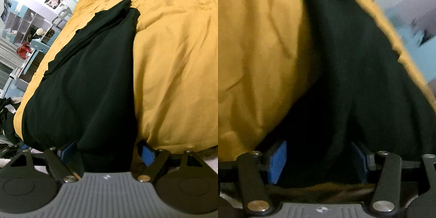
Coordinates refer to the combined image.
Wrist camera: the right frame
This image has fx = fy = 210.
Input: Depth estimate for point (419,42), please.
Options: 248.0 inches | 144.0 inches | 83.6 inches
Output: 83.6 inches
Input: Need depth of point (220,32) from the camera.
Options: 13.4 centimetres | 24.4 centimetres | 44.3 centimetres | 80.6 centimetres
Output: 13.4 centimetres
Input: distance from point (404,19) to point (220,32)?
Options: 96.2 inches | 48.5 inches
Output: 96.2 inches
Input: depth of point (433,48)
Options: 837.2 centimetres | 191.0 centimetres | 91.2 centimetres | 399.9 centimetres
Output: 191.0 centimetres
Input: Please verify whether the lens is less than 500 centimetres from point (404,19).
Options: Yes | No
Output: Yes
